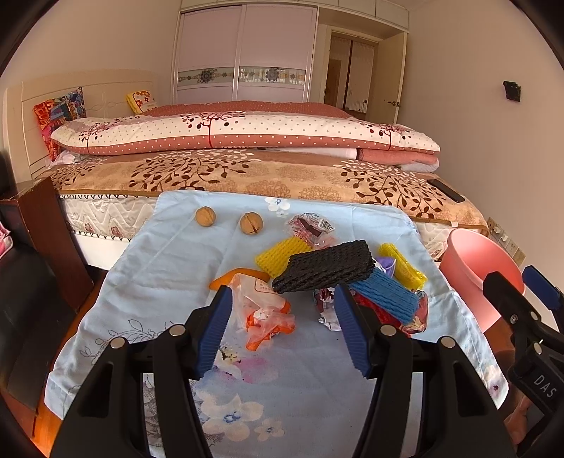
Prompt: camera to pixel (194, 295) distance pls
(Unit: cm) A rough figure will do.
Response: 23

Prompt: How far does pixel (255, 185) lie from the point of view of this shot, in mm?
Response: 498

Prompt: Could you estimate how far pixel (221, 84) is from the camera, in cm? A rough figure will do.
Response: 214

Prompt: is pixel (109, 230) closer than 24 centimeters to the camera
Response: No

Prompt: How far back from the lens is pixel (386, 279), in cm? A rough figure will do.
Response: 22

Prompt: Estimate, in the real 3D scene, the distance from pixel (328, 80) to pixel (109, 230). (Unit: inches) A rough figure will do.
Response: 141

